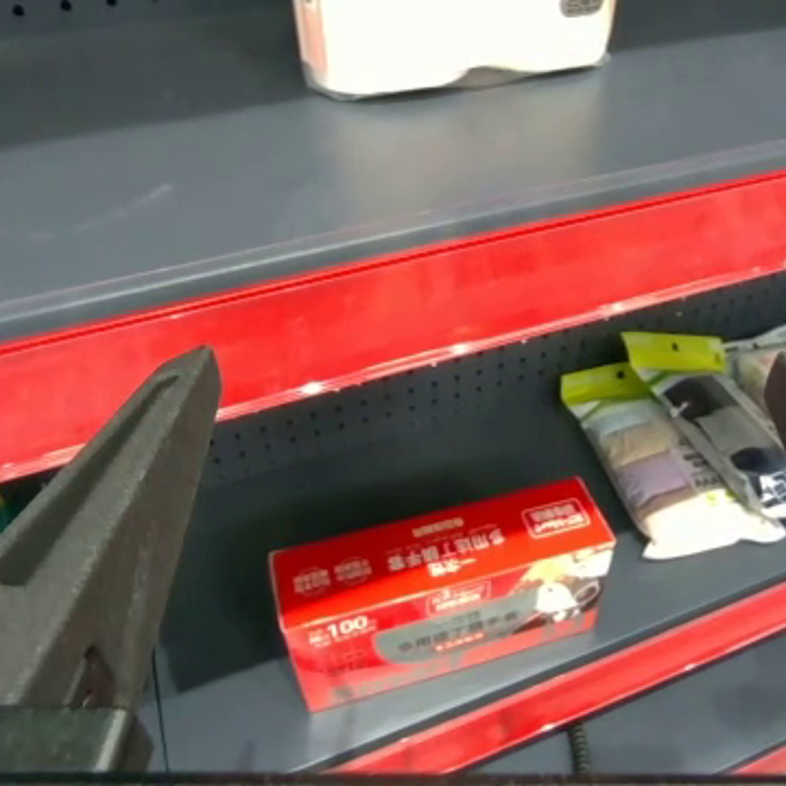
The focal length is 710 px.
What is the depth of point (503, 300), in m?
0.26
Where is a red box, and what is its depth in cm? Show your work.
Location: (444, 588)
Opposite edges: (283, 635), (615, 540)
Size in the image = sqrt((615 - 283)^2 + (635 - 540)^2) = 345 px
True size: about 24.3 cm
Depth = focal length * true size / size in the image = 710 * 24.3 / 345 = 50.0 cm
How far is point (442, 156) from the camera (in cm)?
29.4
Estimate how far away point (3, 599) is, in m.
0.08
